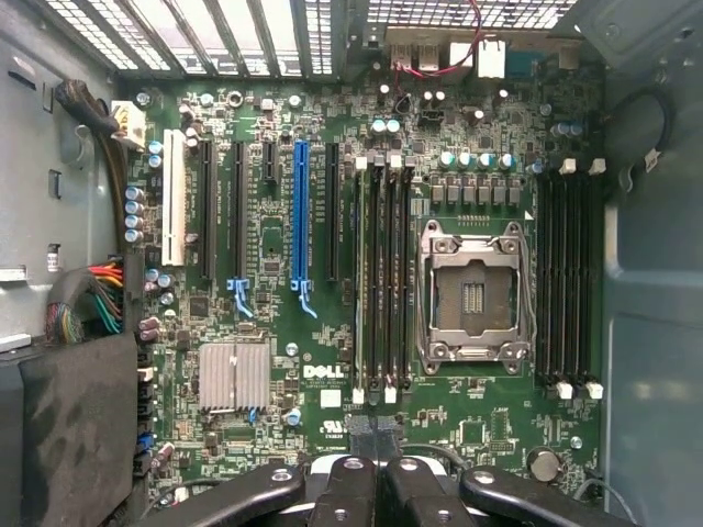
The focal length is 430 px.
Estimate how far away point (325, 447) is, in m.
0.293
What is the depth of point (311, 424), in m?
0.293
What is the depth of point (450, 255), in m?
0.288
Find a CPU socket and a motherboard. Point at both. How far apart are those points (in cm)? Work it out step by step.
CPU socket: pixel (469, 288), depth ≈ 29.5 cm
Motherboard: pixel (367, 247), depth ≈ 29.3 cm
Gap in the image plane ≈ 7.5 cm
Depth gap = 29.5 - 29.3 = 0.2 cm
Distance = √(gap in the image plane² + depth gap²) = √(7.5² + 0.2²) = 7.5 cm
